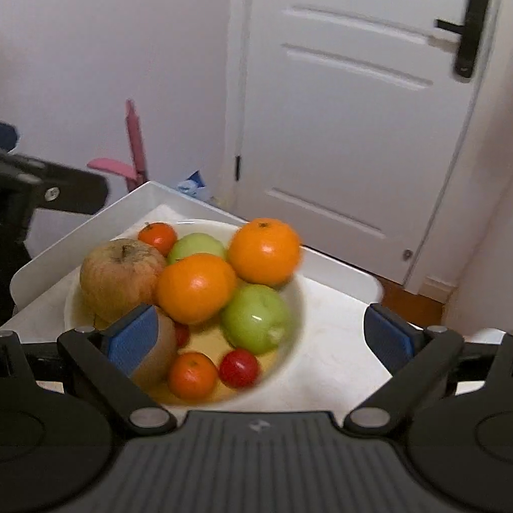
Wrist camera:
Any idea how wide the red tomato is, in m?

0.028

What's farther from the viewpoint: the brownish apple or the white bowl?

white bowl

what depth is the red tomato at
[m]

0.242

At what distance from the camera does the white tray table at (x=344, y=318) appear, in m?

0.317

